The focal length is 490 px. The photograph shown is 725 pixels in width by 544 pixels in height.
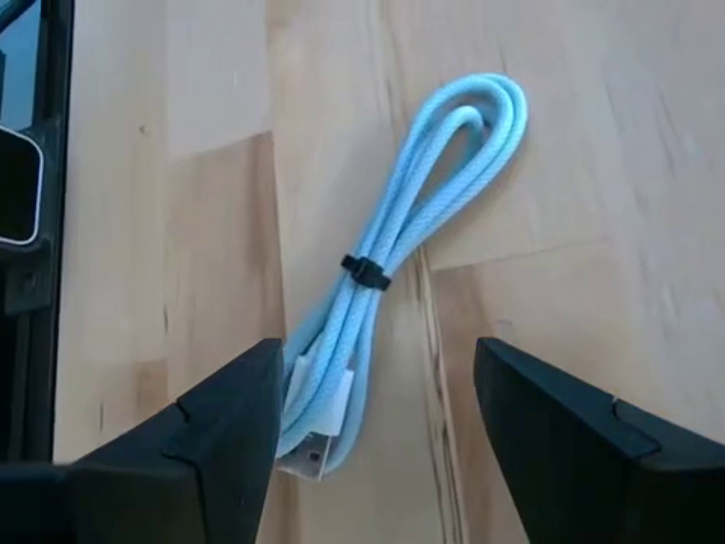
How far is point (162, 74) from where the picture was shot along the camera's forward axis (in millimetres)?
186

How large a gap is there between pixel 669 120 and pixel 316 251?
9.6 centimetres

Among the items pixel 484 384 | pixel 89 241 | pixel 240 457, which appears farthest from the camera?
pixel 89 241

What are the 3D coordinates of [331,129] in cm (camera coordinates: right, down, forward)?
(-1.0, -4.5, 15.3)

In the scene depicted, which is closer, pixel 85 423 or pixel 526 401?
pixel 526 401

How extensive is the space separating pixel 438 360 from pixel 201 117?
0.120 meters

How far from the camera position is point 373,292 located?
12.3cm

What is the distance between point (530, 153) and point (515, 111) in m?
0.012

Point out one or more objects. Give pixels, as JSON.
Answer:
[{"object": "pale blue cable", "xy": [410, 227]}]

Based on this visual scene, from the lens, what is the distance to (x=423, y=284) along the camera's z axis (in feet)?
0.435

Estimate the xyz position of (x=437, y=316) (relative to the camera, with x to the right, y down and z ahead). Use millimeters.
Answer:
(19, 12, 129)

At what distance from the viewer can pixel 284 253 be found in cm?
15.0

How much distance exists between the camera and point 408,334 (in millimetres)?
131

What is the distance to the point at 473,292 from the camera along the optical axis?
5.02 inches

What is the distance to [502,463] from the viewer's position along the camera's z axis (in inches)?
3.69

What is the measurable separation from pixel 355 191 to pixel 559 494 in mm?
97

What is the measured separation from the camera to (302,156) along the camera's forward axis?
155mm

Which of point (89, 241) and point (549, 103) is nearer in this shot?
point (549, 103)
